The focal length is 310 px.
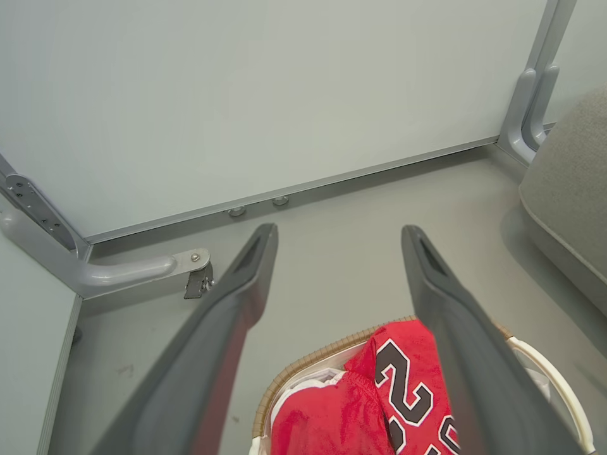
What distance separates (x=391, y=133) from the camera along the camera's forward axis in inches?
24.47

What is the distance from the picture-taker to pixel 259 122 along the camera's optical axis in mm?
537

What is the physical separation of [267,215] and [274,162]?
0.501 feet

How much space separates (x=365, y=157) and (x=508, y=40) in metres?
0.352

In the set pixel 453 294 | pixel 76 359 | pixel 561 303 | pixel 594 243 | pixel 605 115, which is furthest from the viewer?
pixel 76 359

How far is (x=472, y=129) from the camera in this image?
26.45 inches

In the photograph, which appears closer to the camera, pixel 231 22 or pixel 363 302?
pixel 231 22

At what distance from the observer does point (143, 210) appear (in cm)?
60.4

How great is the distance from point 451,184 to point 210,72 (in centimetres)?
57.0

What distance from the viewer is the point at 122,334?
56.1 cm

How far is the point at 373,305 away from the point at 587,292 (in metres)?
0.335

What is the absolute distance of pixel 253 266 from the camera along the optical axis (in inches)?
3.52

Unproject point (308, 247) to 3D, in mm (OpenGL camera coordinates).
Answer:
(13, -40, -639)

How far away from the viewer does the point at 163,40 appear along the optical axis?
419mm

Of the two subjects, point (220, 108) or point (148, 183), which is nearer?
point (220, 108)

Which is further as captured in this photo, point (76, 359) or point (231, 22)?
point (76, 359)

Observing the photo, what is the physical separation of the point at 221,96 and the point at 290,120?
0.122 m

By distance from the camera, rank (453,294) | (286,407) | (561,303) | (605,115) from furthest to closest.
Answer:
(561,303) → (605,115) → (286,407) → (453,294)

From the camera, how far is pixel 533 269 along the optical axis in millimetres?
537

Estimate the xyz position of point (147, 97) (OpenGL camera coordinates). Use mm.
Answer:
(-232, 195, -466)

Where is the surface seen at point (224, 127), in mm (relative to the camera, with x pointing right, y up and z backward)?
(-133, 170, -527)

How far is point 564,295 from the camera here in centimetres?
49.7

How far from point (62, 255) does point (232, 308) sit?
0.523 metres
